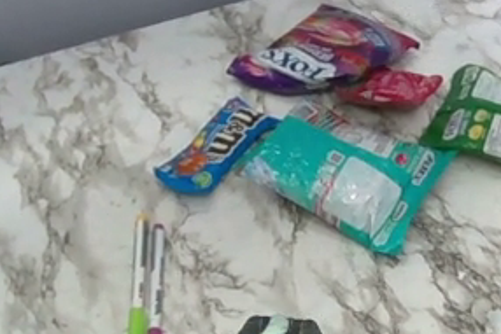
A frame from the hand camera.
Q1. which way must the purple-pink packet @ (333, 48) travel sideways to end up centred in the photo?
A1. Left

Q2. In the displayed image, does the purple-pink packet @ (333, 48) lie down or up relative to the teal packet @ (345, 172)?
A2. Up

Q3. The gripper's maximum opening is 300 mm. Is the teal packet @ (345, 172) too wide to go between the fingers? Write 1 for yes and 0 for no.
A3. 0

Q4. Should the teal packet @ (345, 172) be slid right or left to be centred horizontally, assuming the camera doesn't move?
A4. Left

